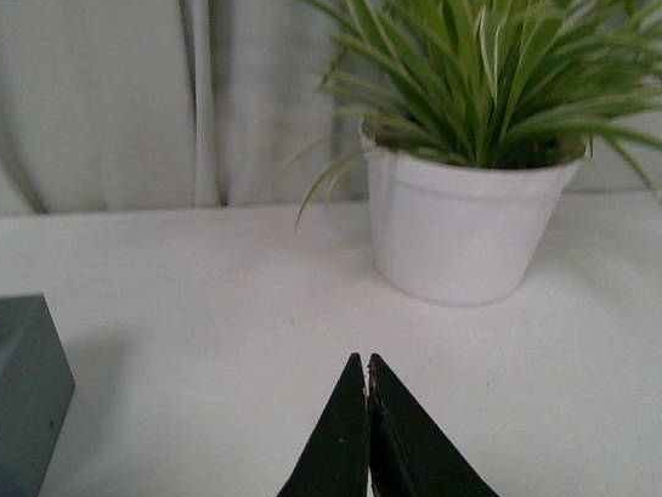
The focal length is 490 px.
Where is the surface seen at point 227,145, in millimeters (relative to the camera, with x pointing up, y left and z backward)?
(116, 116, -540)

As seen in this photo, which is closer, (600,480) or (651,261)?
(600,480)

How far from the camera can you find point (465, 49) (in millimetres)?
348

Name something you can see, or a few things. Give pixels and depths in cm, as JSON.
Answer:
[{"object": "plant", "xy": [470, 218], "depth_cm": 37.6}]

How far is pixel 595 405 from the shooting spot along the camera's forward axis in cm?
33.9

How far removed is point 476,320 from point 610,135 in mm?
185

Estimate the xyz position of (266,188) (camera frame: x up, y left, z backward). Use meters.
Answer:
(0.072, 0.078, -0.583)

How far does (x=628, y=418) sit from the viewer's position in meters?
0.330

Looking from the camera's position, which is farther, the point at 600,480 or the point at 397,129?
the point at 397,129

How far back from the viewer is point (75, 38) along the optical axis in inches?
17.46

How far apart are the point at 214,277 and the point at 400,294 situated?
0.176 meters

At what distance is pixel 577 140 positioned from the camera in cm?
39.0

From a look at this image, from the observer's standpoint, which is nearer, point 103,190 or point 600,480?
point 600,480

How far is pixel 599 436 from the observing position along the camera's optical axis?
315 millimetres

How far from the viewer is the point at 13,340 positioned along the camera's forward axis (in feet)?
0.845

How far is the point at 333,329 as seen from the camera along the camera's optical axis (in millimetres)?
400

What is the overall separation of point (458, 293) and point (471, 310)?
0.020 m

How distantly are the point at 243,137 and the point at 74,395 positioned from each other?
1.048 feet
